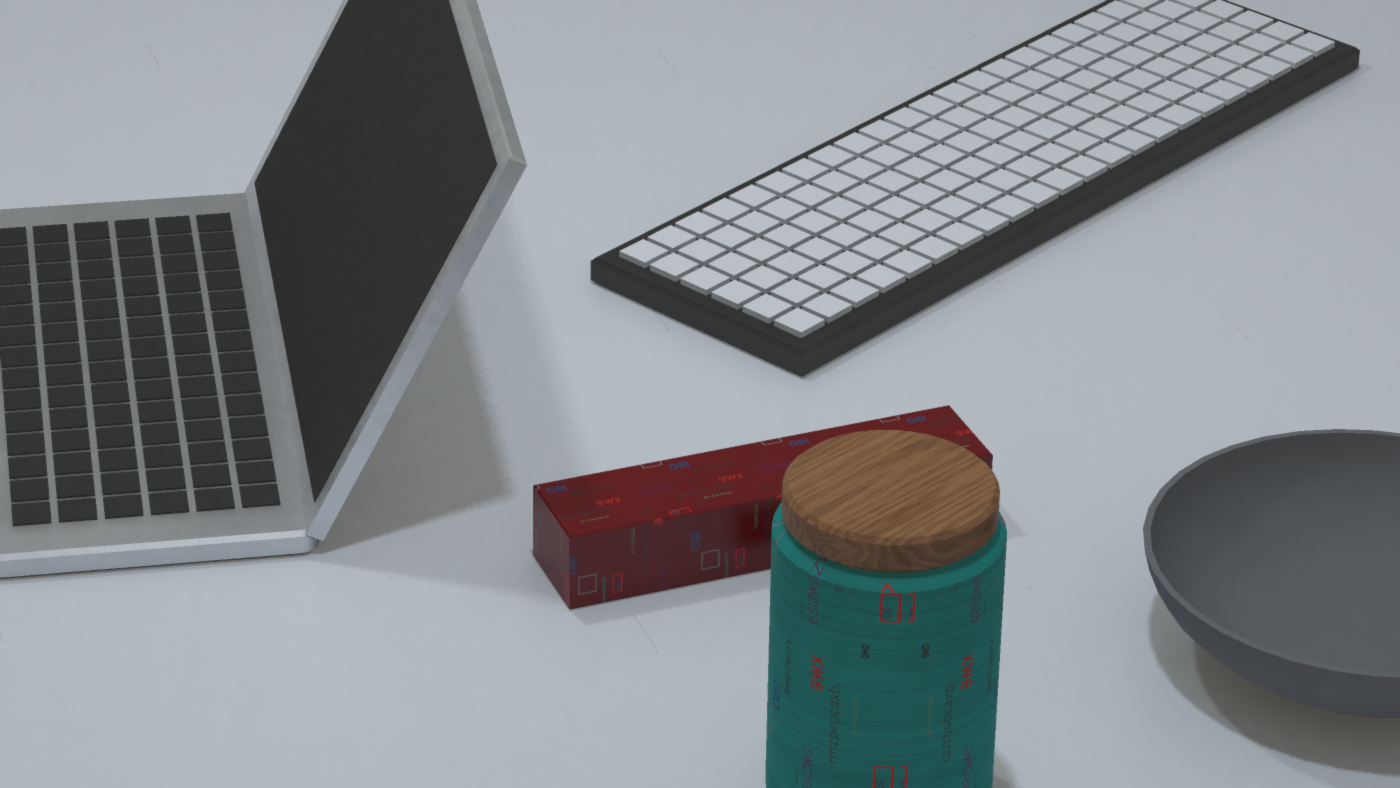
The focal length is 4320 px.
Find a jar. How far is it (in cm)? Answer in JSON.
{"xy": [885, 616], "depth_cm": 156.0}
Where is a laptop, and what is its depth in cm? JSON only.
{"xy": [249, 311], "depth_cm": 195.0}
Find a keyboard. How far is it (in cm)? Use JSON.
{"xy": [968, 175], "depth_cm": 206.5}
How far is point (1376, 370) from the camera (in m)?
1.942
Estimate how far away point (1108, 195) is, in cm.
206.8
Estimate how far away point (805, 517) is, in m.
1.563
